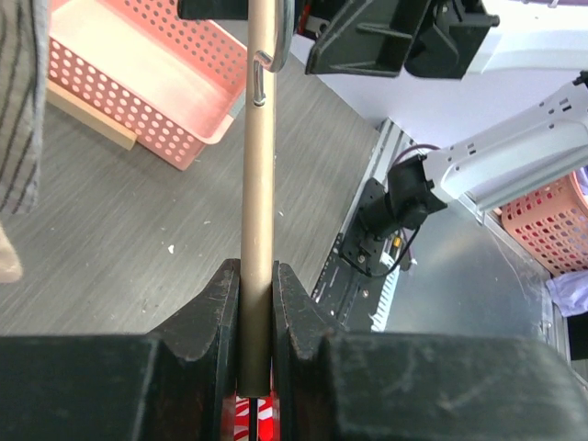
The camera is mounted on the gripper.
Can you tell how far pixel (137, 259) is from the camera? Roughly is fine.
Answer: It's 44 cm away.
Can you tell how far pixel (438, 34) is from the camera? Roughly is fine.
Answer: It's 33 cm away.
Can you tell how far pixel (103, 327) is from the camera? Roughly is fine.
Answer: It's 39 cm away.
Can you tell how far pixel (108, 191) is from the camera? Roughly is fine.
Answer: It's 45 cm away.
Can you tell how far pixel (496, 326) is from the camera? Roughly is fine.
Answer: It's 78 cm away.
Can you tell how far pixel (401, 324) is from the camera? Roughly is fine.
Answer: It's 63 cm away.
